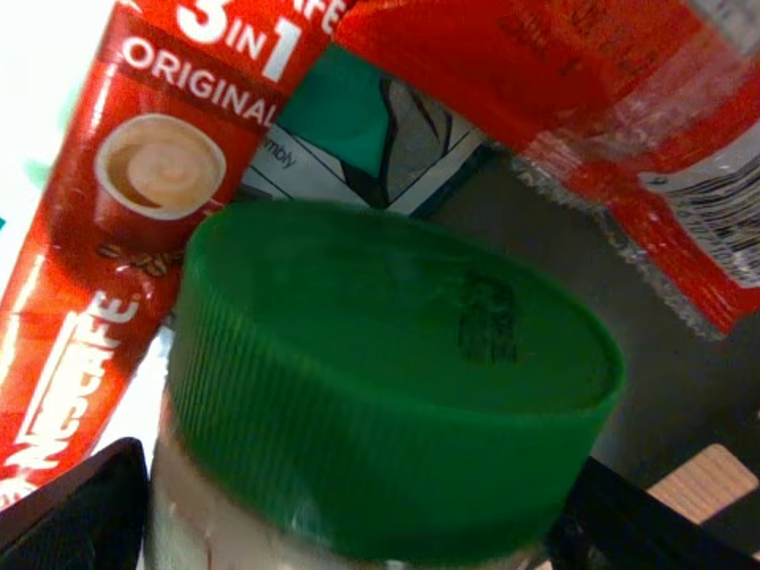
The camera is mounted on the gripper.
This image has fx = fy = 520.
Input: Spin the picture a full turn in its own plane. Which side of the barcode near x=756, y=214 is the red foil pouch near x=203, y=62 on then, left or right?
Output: left
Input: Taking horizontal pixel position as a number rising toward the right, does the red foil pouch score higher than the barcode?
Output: no
